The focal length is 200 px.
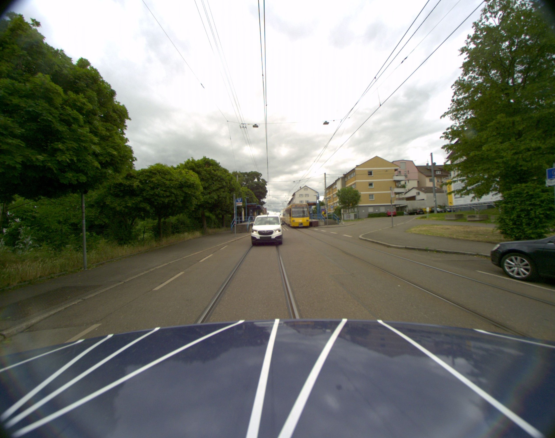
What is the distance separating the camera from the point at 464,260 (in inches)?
292

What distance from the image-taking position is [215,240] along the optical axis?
50.3 feet

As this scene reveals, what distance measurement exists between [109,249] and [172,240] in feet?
13.0

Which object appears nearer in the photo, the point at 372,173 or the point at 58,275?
the point at 58,275

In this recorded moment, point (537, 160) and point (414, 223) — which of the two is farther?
point (414, 223)

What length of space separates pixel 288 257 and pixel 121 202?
7905 mm

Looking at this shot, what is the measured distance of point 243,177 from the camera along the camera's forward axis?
197 ft

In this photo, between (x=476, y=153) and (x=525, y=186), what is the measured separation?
2636 millimetres

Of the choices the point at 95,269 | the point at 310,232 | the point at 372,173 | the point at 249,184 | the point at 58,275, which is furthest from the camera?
the point at 249,184

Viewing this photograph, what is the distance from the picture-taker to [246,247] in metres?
11.7

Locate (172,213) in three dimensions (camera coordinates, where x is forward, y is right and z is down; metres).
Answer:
(12.04, -6.35, -0.37)

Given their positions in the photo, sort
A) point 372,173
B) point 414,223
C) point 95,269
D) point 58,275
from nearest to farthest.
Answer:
point 58,275 → point 95,269 → point 414,223 → point 372,173

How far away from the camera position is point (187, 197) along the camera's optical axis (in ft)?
36.0

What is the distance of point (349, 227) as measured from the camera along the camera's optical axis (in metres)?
24.7

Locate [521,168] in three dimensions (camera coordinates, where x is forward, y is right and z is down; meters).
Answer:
(7.92, 9.69, -1.99)

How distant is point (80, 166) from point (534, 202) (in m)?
14.3

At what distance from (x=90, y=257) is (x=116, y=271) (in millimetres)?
1849

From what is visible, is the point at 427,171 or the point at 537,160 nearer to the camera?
the point at 537,160

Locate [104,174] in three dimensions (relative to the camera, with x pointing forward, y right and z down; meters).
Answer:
(5.53, -4.77, -1.23)

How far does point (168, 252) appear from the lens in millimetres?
10554

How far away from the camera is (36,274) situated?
5.66 m

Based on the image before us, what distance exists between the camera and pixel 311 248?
1065 cm

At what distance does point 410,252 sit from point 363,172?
41019mm
